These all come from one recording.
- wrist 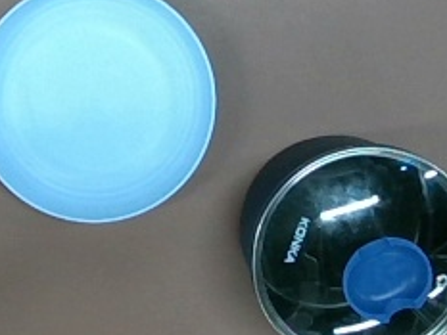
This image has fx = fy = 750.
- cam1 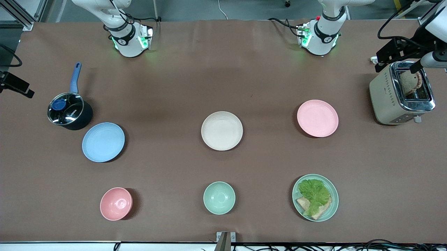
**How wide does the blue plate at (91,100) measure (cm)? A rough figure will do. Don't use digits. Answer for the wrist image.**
twenty centimetres

